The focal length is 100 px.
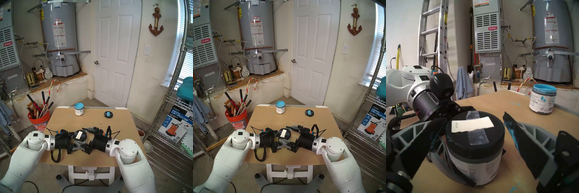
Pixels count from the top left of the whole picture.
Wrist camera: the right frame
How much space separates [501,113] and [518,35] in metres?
1.917

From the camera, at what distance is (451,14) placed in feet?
3.709

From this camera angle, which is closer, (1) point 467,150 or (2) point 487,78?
(1) point 467,150

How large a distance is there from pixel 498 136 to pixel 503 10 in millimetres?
2306

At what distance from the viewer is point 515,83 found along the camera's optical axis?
53.78 inches

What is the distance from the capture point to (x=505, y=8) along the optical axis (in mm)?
1561

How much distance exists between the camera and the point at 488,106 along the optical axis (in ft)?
1.094

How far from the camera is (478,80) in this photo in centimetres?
158.2

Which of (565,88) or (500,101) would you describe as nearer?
(500,101)

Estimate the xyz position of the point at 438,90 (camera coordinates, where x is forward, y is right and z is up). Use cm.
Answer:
(12.4, -6.1, 0.9)

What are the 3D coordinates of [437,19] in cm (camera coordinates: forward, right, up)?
(115.6, -65.0, 114.4)

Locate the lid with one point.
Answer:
(476, 136)

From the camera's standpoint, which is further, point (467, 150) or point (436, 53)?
point (436, 53)

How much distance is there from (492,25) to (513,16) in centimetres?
88.4

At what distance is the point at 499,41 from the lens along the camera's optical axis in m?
1.184

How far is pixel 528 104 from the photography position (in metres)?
0.344

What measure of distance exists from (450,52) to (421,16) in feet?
2.159

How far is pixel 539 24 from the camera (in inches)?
46.76
